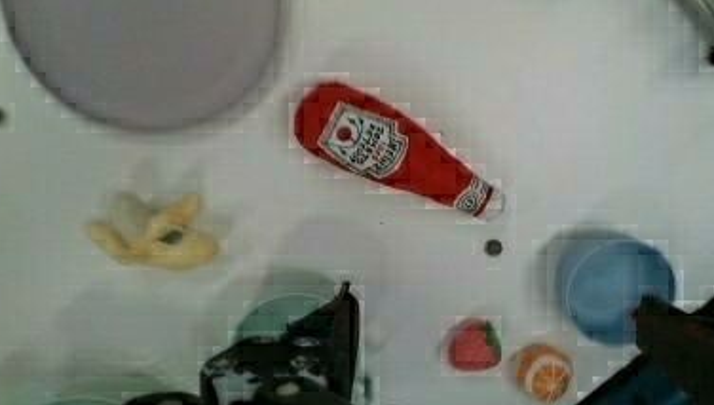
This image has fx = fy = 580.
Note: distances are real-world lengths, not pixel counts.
- dist point column 462, row 333 to point column 61, row 337: 38.5 cm
- camera range to point column 376, row 23: 56.2 cm
- point column 620, row 191 camera distance: 57.3 cm
- line length point column 475, row 25 to point column 620, row 191: 21.7 cm
- point column 475, row 25 camera depth: 57.0 cm
- measured distance point column 376, row 23 to point column 202, row 54: 16.5 cm
- point column 4, row 77 z distance from camera: 54.0 cm
- camera-to-point column 61, row 337 distance: 56.8 cm
